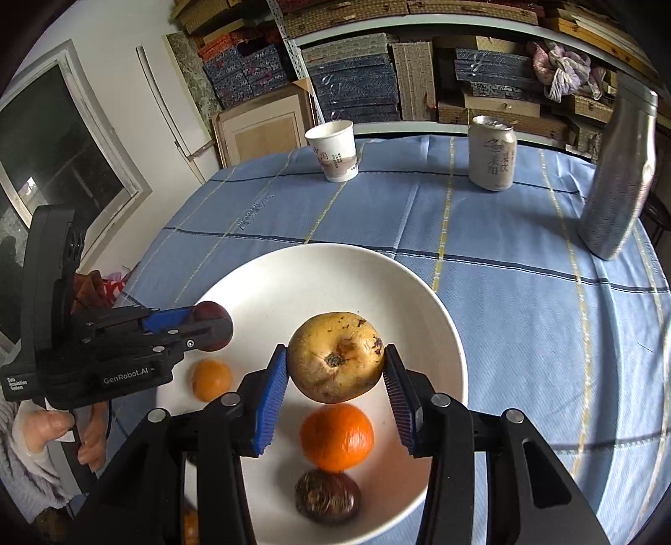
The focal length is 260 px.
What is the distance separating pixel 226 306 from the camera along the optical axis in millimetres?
247

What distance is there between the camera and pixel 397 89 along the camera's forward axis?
876 millimetres

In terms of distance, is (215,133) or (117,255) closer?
(117,255)

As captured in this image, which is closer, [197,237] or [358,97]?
[197,237]

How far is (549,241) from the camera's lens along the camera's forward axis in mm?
212

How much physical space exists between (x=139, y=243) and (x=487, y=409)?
1434 mm

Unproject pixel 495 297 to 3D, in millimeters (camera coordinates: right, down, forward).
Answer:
(140, 10, 199)

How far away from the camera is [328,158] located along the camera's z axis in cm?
34.3

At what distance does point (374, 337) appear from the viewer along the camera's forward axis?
0.366ft

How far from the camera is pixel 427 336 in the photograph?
17.4cm

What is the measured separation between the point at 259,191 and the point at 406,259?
314mm

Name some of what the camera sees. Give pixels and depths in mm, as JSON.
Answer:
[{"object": "dark wrinkled fruit", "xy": [327, 495], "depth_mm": 115}, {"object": "yellow spotted pear", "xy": [336, 356], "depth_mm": 106}]

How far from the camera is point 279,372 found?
98mm

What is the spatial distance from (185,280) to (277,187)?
0.732 feet

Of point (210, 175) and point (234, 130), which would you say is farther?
point (210, 175)

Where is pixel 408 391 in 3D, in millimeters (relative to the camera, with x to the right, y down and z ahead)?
(24, 36, 80)

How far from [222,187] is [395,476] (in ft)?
1.895

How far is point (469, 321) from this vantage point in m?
0.195
